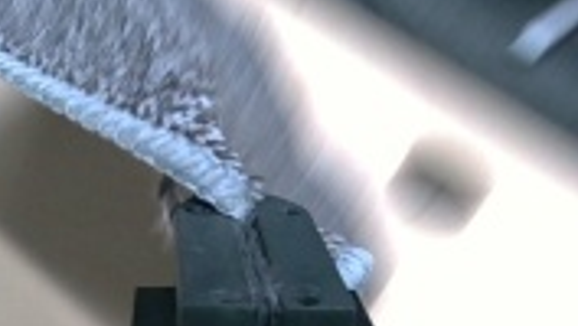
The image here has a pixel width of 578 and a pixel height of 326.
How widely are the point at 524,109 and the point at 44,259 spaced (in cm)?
144.3

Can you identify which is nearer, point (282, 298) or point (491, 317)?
point (282, 298)

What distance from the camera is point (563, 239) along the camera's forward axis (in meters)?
0.422

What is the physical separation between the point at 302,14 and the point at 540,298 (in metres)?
0.239

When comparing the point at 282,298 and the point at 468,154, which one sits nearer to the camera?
the point at 282,298

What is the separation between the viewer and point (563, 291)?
39.6 cm

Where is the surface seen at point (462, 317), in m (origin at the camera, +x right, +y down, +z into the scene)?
(0.084, 0.077, 0.364)

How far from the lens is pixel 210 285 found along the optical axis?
8.3 centimetres

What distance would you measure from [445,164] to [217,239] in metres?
0.354

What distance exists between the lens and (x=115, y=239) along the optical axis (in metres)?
0.335

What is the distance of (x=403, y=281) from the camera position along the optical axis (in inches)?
14.54

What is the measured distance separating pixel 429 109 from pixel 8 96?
10.16 inches

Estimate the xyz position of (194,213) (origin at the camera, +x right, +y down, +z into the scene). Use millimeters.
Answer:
(-16, 8, 115)

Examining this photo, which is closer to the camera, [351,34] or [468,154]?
[468,154]

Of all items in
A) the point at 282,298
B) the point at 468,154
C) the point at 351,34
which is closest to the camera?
the point at 282,298

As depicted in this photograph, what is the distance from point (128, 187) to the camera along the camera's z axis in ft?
1.176

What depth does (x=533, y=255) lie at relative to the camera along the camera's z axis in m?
0.407

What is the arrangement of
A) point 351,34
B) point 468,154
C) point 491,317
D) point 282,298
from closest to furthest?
1. point 282,298
2. point 491,317
3. point 468,154
4. point 351,34

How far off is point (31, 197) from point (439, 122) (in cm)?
25.5

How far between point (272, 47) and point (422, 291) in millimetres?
189

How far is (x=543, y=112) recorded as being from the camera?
5.344 ft

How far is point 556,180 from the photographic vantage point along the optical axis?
1.495 ft

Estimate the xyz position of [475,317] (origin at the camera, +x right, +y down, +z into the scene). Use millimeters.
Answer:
(90, 77, 367)
